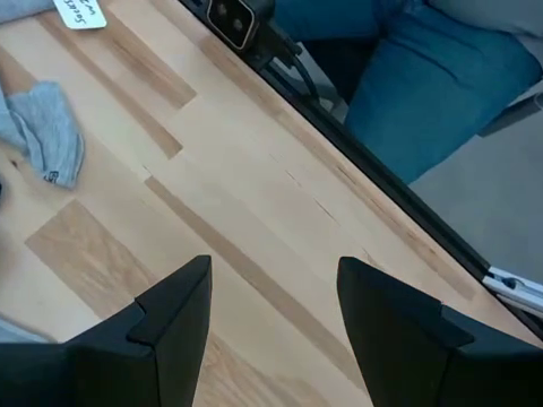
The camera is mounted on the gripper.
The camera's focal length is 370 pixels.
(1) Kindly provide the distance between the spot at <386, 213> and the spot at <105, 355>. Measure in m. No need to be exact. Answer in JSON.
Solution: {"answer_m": 0.32}
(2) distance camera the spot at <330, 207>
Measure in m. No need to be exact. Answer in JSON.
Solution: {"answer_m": 0.32}
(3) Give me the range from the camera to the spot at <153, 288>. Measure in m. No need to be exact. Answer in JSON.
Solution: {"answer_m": 0.08}
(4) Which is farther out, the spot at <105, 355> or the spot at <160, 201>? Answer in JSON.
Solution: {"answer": "spot at <160, 201>"}
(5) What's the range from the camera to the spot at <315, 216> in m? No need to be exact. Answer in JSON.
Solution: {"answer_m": 0.31}
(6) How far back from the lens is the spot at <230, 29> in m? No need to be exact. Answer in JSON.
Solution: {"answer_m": 0.31}
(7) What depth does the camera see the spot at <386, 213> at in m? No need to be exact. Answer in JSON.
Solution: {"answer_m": 0.33}
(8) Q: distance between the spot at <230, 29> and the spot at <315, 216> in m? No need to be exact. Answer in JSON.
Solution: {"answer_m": 0.17}
